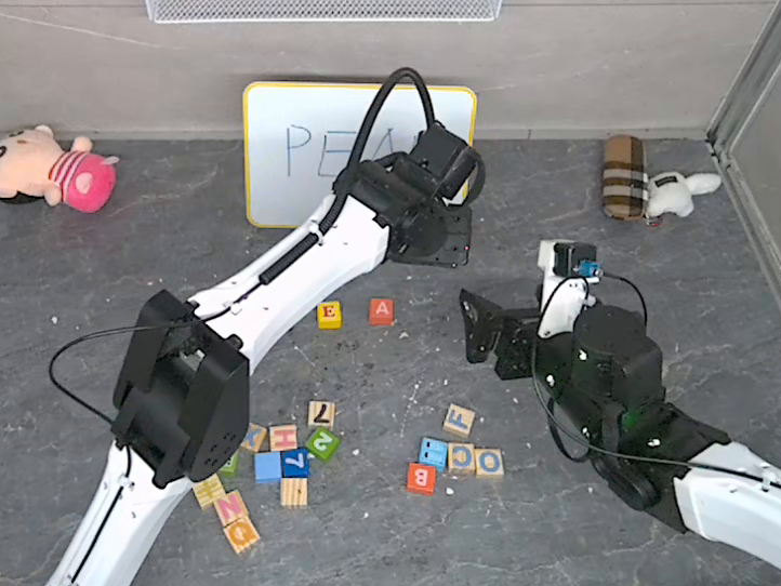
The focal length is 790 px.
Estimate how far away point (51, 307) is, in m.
1.041
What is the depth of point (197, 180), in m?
1.185
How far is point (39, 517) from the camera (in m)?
0.865
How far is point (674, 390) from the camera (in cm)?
97.0
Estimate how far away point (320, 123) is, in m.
1.028
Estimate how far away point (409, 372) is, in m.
0.978
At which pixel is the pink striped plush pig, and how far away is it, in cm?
(22, 164), 110.0 cm
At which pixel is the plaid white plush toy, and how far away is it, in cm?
(629, 192), 111.9 cm
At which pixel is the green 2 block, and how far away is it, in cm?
(322, 443), 90.6 cm
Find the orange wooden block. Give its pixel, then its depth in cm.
(241, 534), 84.2 cm
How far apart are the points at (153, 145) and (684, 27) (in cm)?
80.1
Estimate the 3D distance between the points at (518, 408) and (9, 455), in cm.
60.3
